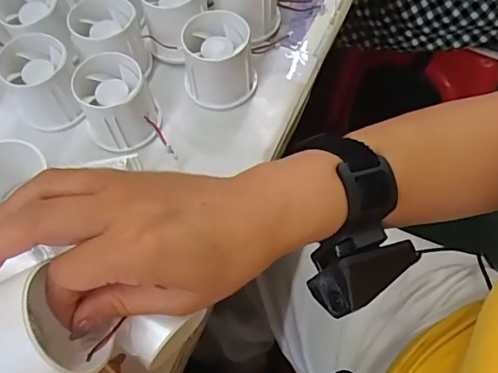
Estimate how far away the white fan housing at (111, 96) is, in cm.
35.4
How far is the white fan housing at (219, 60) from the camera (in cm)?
36.5
